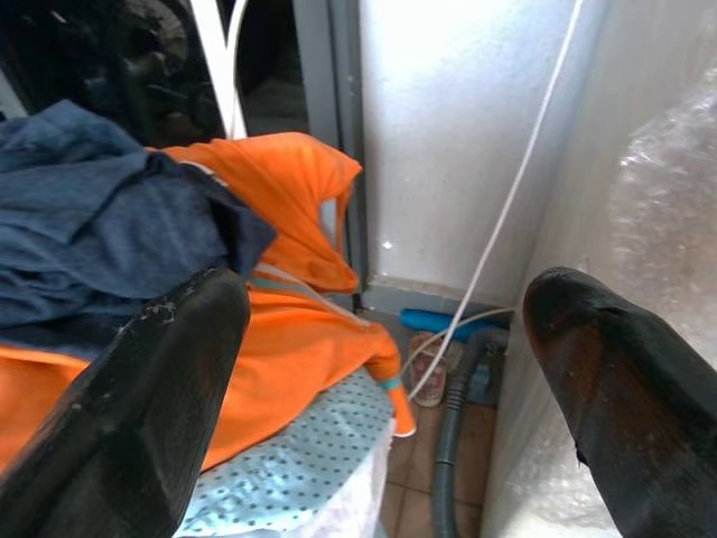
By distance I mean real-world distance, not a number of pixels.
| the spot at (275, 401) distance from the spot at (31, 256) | 5.0 inches. |
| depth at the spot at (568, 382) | 3.4 inches. |
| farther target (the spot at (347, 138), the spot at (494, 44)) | The spot at (347, 138). |
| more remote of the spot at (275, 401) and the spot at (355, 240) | The spot at (355, 240). |
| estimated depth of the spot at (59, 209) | 8.4 inches. |
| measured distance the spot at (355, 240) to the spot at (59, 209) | 28.0 inches. |
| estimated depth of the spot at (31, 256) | 8.0 inches. |
